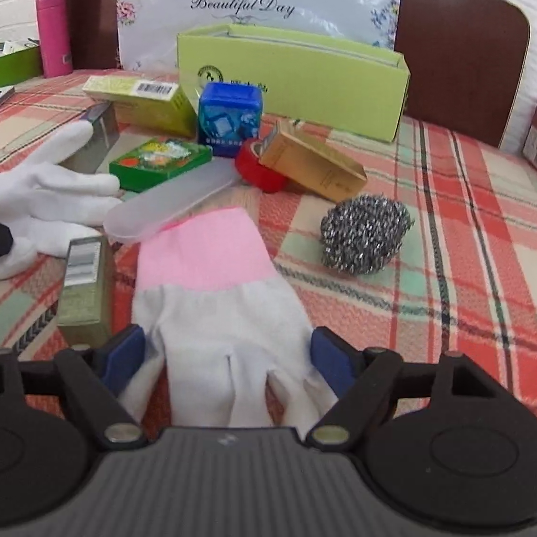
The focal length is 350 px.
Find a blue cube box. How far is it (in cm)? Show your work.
Pixel: (229, 108)
Endpoints: (198, 117), (260, 123)
Apparent size = sqrt((260 - 198)^2 + (123 - 117)^2) = 62 px
True size ≈ 5.2 cm
Distance = focal length * true size / apparent size = 350 * 5.2 / 62 = 29.4 cm
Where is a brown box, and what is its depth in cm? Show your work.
Pixel: (305, 159)
Endpoints: (301, 185), (325, 143)
Apparent size = sqrt((325 - 301)^2 + (185 - 143)^2) = 48 px
True size ≈ 3.6 cm
Distance = focal length * true size / apparent size = 350 * 3.6 / 48 = 26.2 cm
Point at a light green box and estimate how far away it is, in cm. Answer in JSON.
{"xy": [342, 84], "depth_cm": 34.0}
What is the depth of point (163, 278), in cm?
17.6
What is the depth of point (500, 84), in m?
0.365
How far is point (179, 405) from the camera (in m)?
0.119
